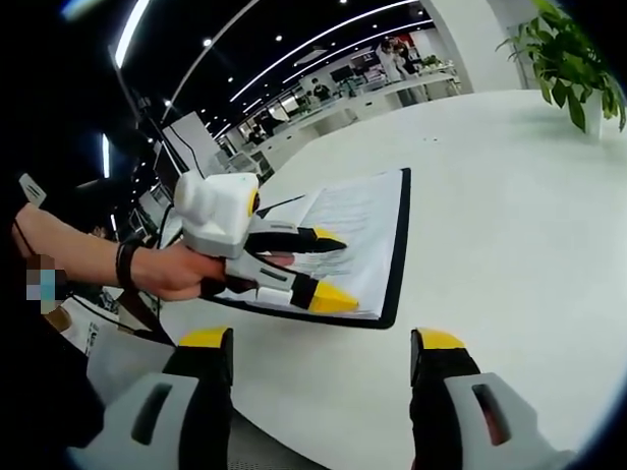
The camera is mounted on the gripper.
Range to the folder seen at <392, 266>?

Seen from the camera, the folder seen at <392, 266> lies at a depth of 23.1 cm.

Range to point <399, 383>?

Seen from the camera, point <399, 383> lies at a depth of 13.2 cm.

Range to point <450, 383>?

Seen from the camera, point <450, 383> lies at a depth of 6.6 cm.

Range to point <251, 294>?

Seen from the camera, point <251, 294> lies at a depth of 31.8 cm.

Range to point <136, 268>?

Seen from the camera, point <136, 268> lies at a depth of 18.1 cm.

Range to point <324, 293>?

Seen from the camera, point <324, 293> lies at a depth of 19.4 cm.

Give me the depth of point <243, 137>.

The z-distance from the camera to point <243, 137> is 492.5 cm.

